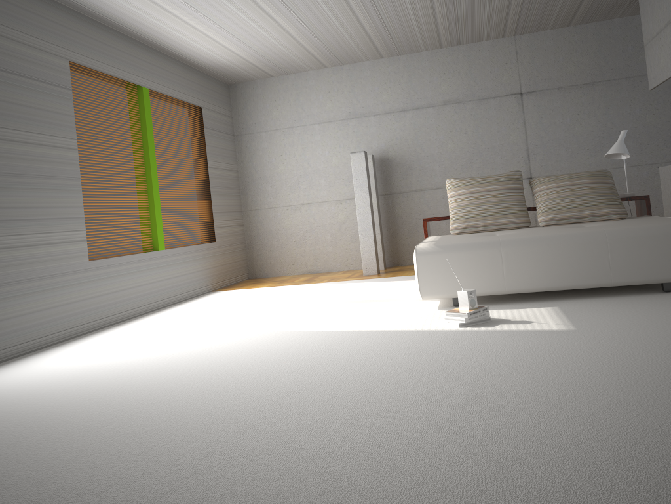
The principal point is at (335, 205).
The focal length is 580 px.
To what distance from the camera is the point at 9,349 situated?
4495 millimetres

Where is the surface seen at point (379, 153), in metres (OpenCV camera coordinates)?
(0.67, -0.79, 8.78)

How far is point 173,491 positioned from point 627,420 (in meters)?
1.57

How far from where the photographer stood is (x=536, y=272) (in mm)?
4475

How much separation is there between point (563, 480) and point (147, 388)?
228 centimetres

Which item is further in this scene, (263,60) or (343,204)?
(343,204)

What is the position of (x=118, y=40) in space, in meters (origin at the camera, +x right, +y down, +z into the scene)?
(-2.40, -1.83, 6.43)

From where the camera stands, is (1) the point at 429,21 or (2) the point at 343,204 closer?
(1) the point at 429,21

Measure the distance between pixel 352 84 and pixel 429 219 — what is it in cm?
339

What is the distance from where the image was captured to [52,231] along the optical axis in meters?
5.10

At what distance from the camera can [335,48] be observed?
8010 mm

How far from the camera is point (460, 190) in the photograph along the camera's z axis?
605 centimetres

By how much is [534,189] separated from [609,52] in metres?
3.37

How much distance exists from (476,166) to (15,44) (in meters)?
6.00

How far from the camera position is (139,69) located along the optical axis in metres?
6.78

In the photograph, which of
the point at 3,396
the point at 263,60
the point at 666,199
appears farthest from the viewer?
the point at 263,60

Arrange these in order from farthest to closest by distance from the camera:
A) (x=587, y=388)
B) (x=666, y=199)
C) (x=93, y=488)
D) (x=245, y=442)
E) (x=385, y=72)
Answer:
(x=385, y=72) → (x=666, y=199) → (x=587, y=388) → (x=245, y=442) → (x=93, y=488)

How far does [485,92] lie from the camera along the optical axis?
8.42 m

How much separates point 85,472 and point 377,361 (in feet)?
5.30

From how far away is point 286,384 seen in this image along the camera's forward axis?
117 inches

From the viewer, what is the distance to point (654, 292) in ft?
14.4

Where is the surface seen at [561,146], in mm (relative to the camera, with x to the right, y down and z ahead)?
(3188, -831, 8181)

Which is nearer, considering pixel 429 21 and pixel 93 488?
pixel 93 488
